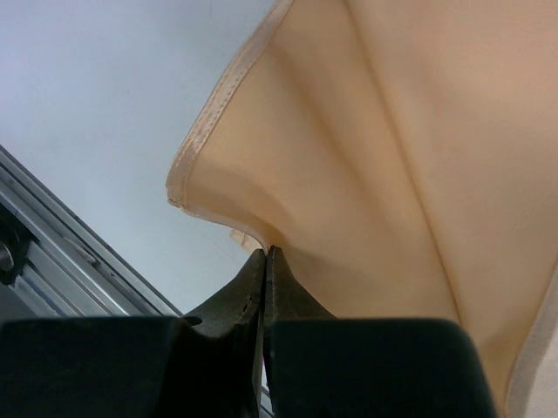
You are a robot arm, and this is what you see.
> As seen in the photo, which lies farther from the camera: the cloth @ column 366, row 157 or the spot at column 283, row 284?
cloth @ column 366, row 157
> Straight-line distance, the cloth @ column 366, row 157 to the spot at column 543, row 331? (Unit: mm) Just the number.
110
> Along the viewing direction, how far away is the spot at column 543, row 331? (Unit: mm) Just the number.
150
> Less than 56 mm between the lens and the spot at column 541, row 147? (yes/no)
No
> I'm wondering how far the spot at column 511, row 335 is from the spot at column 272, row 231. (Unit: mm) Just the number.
119
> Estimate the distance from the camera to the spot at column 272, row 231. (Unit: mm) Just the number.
152
